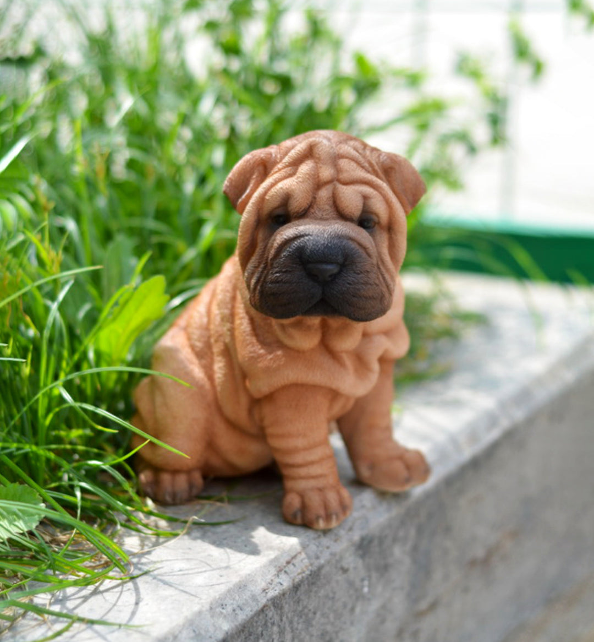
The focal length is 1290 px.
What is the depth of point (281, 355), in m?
0.50
